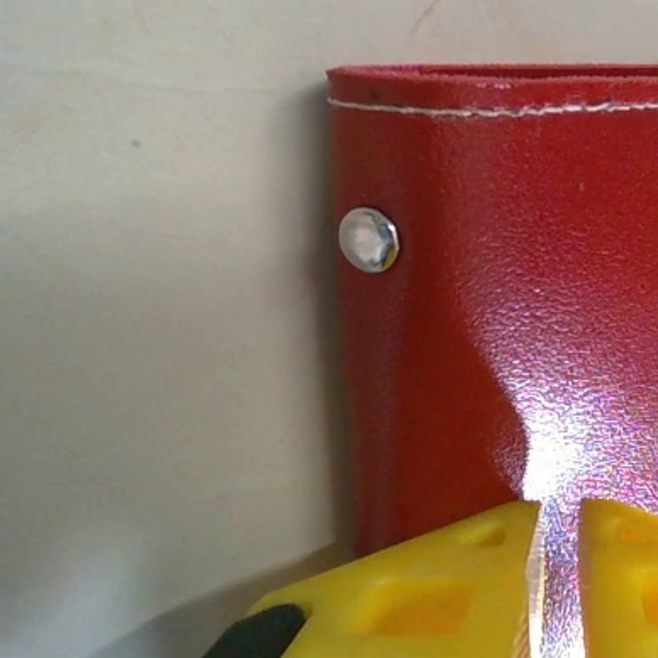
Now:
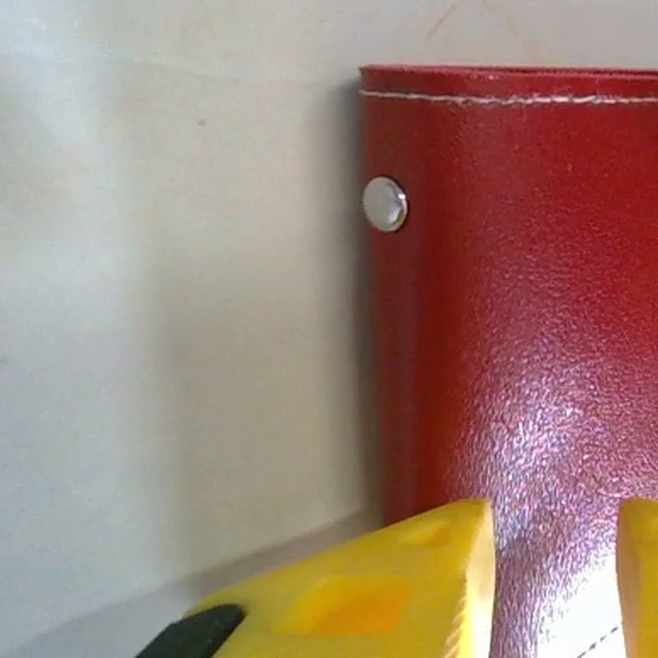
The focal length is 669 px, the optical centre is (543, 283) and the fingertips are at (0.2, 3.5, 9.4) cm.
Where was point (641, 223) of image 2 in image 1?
[653, 242]
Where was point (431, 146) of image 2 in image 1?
[423, 166]
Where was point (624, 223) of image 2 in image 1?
[636, 243]
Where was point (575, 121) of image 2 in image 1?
[588, 132]
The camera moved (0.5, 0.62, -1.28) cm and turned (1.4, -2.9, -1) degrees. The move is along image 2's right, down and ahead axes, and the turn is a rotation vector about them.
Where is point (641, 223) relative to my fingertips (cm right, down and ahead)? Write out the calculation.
Same point in image 1: (653, 242)
Lens distortion: small
Corrected for the turn = (653, 242) rotated by (-1.4, 2.9, 1) degrees = (689, 260)
Shift in x = 689 − 641 = 48 px
Pixels from centre = 689 − 543 = 146 px
Depth = (focal length × move right − pixels from centre × move ahead) / shift = (669 × 0.5 − 146 × (-1.28)) / 48 = (334.5 − (-186.88)) / 48 = 521.38 / 48 = 10.9 cm
Right of the camera = (x − centre x) × depth / focal length = (641 − 543) × 10.9 / 669 = 1.6 cm
Down from the camera = (y − centre y) × depth / focal length = (223 − 283) × 10.9 / 669 = -1.0 cm
From the fingertips = (right, down, depth) − fingertips = (1.6, -1.0, 10.9) − (0.2, 3.5, 9.4) = (1.4, -4.5, 1.5) cm
Would closing now pinch that exact spot? no
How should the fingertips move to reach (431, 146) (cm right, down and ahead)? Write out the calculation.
Same point in image 1: (423, 166)
Lens distortion: small
Corrected for the turn = (423, 166) rotated by (-1.4, 2.9, 1) degrees = (460, 182)
Shift in y = 182 − 146 = 36 px
Pixels from centre = 182 − 283 = -101 px
Depth = (focal length × move down − pixels from centre × move ahead) / shift = (669 × 0.62 − (-101) × (-1.28)) / 36 = (414.78 − 129.28) / 36 = 285.5 / 36 = 7.9 cm
Right of the camera = (x − centre x) × depth / focal length = (431 − 543) × 7.9 / 669 = -1.3 cm
Down from the camera = (y − centre y) × depth / focal length = (146 − 283) × 7.9 / 669 = -1.6 cm
From the fingertips = (right, down, depth) − fingertips = (-1.3, -1.6, 7.9) − (0.2, 3.5, 9.4) = (-1.5, -5.1, -1.5) cm
Would closing now pinch that exact spot? no
